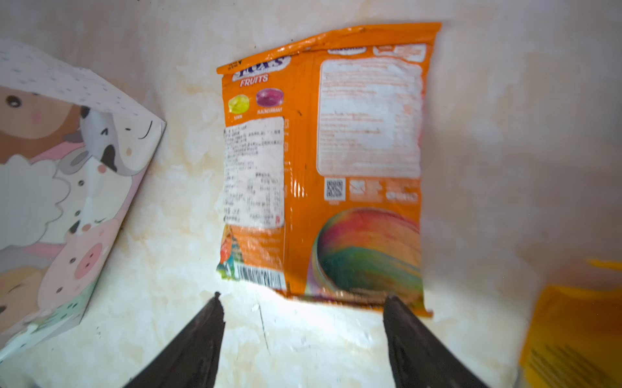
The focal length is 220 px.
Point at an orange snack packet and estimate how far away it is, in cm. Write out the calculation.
Location: (322, 100)
Edge pixels: (317, 299), (329, 31)
Apparent span = sqrt((329 - 317)^2 + (299 - 31)^2) = 268 px
Physical span: about 14.6 cm
Depth = focal length * physical span / apparent span = 220 * 14.6 / 268 = 12.0 cm
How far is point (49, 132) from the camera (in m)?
0.120
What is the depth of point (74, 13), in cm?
22.3
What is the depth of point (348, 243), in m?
0.114
